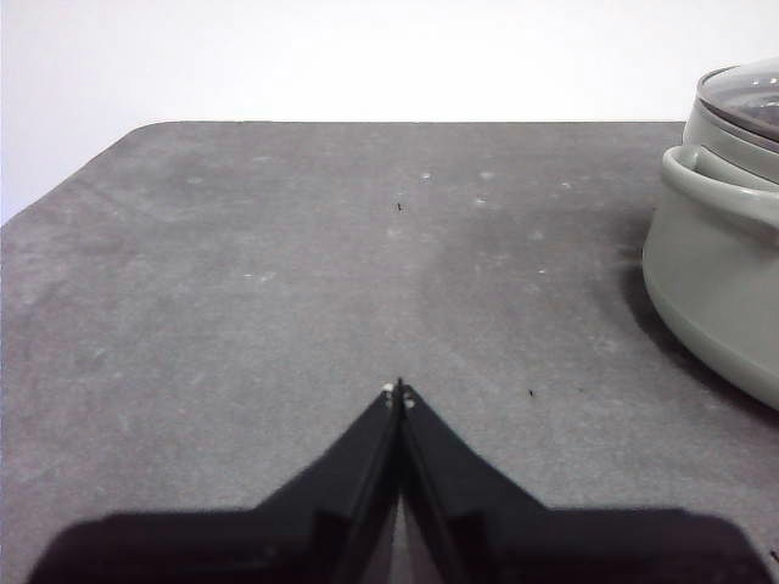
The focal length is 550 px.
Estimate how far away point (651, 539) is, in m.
0.054
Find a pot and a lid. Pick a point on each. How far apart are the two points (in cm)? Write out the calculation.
Pot: at (712, 240), depth ≈ 27.2 cm
Lid: at (743, 94), depth ≈ 32.8 cm
Gap across the image ≈ 10.5 cm
Depth gap = 32.8 − 27.2 = 5.6 cm
Straight-line distance = √(gap across the image² + depth gap²) = √(10.5² + 5.6²) = 11.9 cm
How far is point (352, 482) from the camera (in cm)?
8.6
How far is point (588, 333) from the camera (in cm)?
34.7
